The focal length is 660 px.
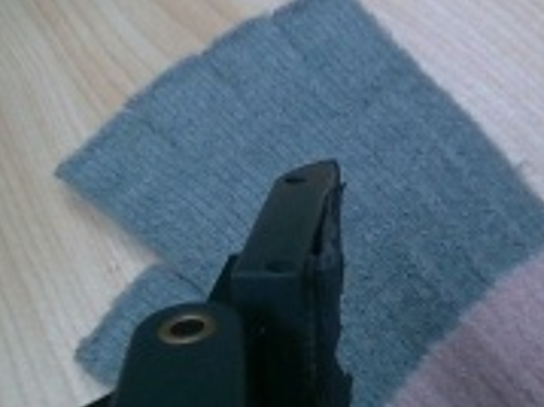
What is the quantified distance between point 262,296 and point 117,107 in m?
0.14

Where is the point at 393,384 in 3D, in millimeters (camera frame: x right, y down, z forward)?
(28, 42, 152)

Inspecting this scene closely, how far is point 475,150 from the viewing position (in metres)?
0.17

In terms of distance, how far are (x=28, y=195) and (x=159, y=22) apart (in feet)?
0.20

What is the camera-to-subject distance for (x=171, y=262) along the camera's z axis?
171 millimetres

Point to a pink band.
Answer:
(487, 362)

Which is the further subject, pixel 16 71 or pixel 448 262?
pixel 16 71

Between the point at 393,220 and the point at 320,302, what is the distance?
0.295 feet

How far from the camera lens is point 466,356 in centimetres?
15.1

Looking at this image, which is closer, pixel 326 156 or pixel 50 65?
pixel 326 156

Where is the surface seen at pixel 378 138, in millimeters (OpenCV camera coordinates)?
(29, -18, 175)

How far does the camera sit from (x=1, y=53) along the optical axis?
0.697 ft

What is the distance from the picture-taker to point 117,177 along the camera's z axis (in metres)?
0.18

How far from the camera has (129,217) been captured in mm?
178

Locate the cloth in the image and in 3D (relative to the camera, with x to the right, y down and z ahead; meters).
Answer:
(317, 123), at (0.013, -0.022, 0.179)

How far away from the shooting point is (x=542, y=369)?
5.75 inches

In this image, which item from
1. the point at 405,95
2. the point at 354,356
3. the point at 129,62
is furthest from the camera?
the point at 129,62

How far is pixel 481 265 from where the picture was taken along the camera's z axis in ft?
0.52

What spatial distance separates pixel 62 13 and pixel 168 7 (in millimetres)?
33
